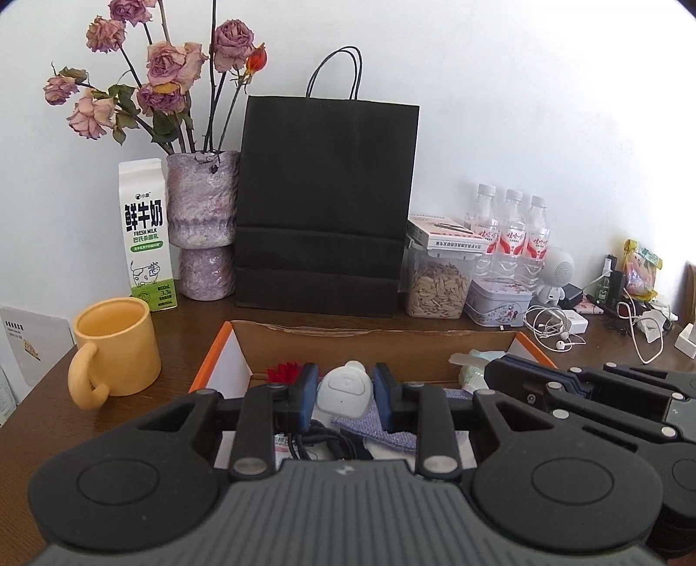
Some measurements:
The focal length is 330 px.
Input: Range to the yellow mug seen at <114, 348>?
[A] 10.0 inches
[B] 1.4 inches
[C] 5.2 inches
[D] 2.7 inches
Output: A
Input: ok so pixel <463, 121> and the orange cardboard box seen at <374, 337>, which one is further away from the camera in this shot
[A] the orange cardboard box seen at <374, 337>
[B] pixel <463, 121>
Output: B
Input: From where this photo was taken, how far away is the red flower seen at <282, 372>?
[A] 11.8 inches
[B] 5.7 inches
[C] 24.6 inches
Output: A
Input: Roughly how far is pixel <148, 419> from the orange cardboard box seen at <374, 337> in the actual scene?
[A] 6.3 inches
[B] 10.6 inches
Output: B
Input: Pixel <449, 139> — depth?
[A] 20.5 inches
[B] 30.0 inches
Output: A
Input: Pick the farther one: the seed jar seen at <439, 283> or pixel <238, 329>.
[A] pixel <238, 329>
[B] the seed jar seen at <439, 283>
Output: B
